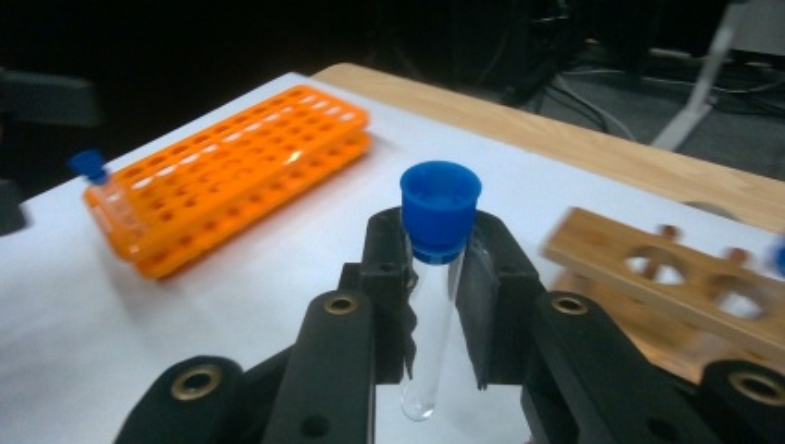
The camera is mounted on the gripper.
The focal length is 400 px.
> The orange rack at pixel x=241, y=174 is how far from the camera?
13.7 inches.
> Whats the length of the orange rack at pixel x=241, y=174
9.5 inches.
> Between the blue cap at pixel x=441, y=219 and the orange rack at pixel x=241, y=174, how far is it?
12.3 inches.
